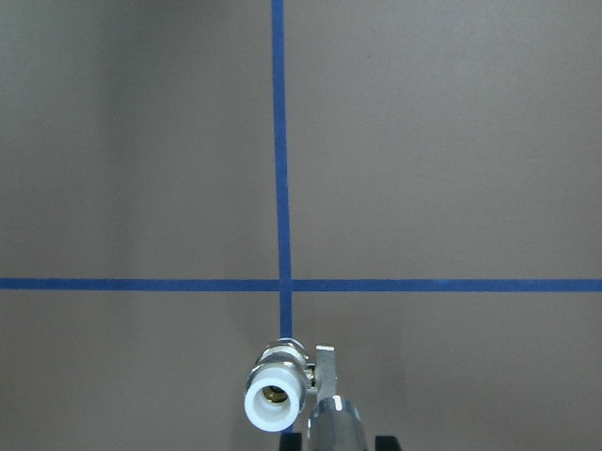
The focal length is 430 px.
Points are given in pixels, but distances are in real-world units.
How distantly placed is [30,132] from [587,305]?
0.48 metres

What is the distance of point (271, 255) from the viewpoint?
0.36 metres

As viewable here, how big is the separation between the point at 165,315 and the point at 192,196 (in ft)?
0.34

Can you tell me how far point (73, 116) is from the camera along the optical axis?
1.237ft

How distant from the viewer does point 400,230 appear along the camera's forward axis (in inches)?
13.74

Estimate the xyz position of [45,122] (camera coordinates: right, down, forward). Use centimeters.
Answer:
(-22.4, -8.9, 37.9)

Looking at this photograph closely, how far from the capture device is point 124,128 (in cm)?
37.2

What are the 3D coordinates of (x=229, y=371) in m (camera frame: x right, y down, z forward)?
(-0.060, 0.123, 0.361)

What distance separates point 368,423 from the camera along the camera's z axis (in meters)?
0.35

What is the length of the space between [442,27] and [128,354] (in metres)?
0.38

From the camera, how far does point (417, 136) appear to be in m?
0.35

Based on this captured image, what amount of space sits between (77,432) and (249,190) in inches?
10.14

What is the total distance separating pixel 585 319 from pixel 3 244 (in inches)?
19.24

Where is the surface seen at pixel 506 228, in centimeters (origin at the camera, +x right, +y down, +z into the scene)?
(16.1, 0.4, 34.1)

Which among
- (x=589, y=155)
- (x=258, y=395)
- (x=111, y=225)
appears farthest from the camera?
(x=111, y=225)

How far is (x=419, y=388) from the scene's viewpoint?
346 mm

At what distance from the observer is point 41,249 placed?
37.9 cm

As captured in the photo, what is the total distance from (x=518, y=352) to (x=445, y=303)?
2.65 inches

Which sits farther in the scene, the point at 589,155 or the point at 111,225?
the point at 111,225

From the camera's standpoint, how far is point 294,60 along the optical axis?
35.9cm

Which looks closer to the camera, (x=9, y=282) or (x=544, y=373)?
(x=544, y=373)

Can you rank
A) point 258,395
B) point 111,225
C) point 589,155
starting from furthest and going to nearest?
point 111,225 → point 589,155 → point 258,395

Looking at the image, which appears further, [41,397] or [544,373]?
[41,397]
